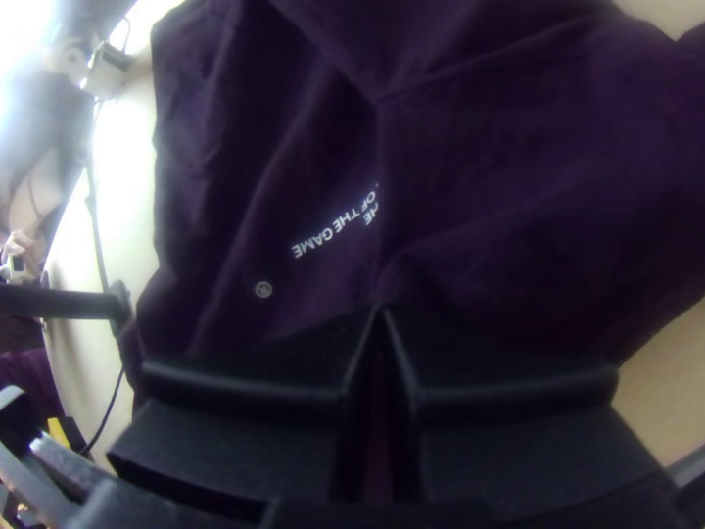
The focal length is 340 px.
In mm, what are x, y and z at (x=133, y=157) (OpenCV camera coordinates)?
(-248, -110, 304)

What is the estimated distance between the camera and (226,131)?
0.207 m

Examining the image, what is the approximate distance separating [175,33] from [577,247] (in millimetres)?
429

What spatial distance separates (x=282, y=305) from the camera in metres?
0.182

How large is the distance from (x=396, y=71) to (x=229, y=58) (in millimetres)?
155

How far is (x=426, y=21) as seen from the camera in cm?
13.2

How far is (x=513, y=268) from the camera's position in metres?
0.110

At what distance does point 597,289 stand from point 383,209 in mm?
92

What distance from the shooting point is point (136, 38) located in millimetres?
371

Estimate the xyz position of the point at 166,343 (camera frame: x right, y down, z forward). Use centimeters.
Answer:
(-11.8, 5.3, 18.7)

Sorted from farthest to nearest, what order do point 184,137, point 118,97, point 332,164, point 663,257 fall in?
point 118,97 → point 184,137 → point 332,164 → point 663,257

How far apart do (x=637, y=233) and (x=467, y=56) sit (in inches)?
4.15

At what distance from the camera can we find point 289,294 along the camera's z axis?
0.182 m

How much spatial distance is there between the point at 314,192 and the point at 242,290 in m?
0.070

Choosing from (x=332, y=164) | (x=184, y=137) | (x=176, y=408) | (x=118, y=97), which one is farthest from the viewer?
(x=118, y=97)

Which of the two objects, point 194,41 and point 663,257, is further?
point 194,41

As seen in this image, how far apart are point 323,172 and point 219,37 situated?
0.208 metres

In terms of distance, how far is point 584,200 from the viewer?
0.331ft

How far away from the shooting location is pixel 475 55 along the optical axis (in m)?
0.121

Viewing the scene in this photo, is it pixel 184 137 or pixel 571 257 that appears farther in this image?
pixel 184 137

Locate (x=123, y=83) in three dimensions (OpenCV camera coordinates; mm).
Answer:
(-343, -245, 352)

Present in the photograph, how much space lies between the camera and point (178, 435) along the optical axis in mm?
37

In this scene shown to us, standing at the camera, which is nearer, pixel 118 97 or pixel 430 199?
pixel 430 199
